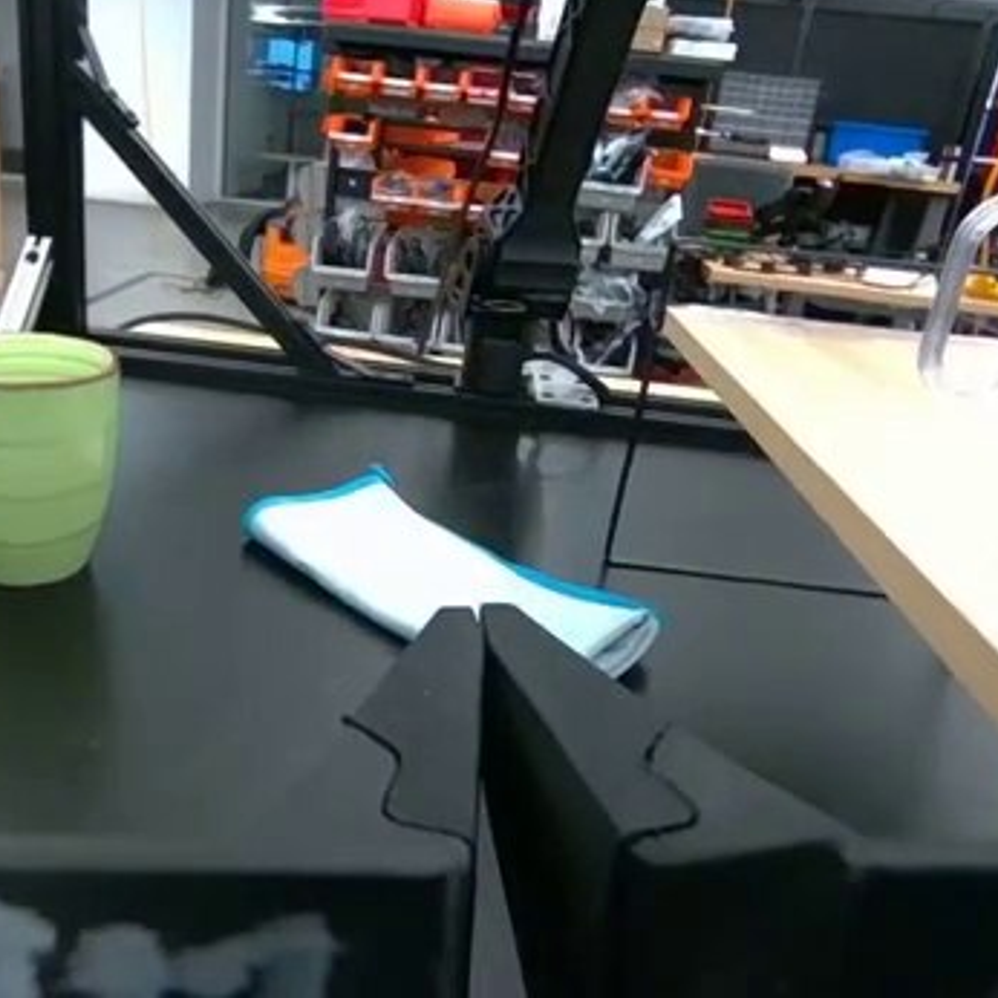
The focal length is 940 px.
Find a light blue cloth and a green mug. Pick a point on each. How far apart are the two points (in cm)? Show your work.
Light blue cloth: pixel (350, 535), depth ≈ 49.8 cm
Green mug: pixel (10, 396), depth ≈ 40.1 cm
Offset in the image plane ≈ 15.7 cm
Depth offset = 49.8 − 40.1 = 9.7 cm
Straight-line distance = √(offset in the image plane² + depth offset²) = √(15.7² + 9.7²) = 18.5 cm
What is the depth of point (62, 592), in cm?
44.5
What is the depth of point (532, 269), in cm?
69.9
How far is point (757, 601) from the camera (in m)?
0.481
